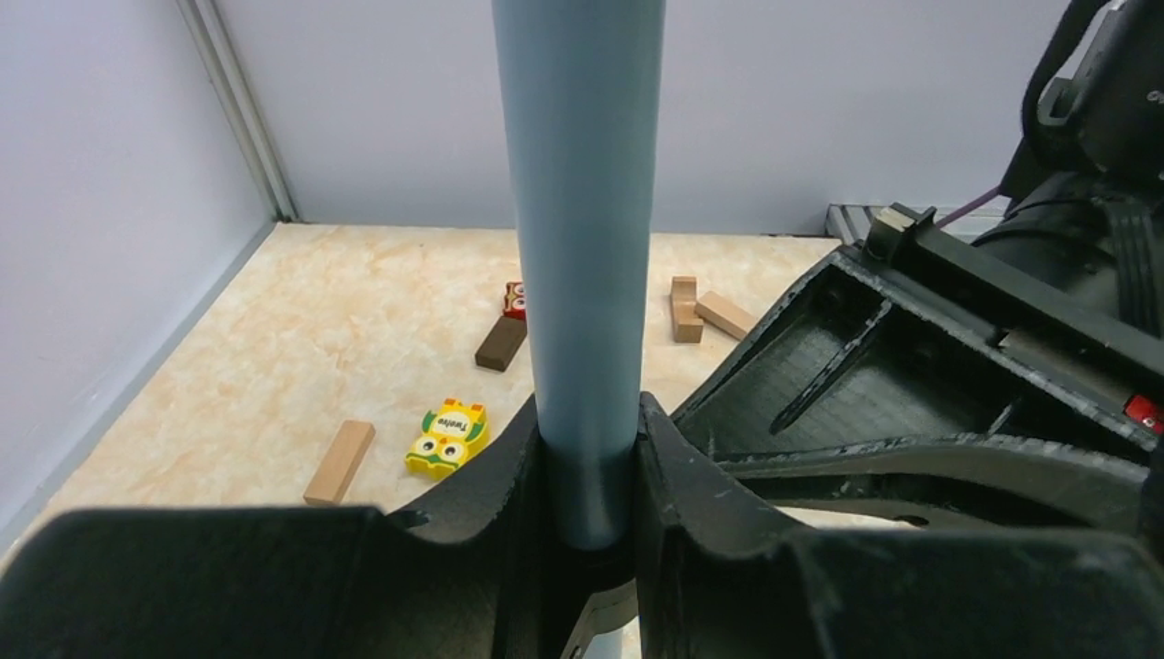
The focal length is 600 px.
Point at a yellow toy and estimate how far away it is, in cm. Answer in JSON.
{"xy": [455, 438], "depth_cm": 48.0}
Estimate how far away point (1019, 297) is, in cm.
15.0
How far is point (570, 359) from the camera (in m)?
0.09
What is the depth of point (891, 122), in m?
0.69
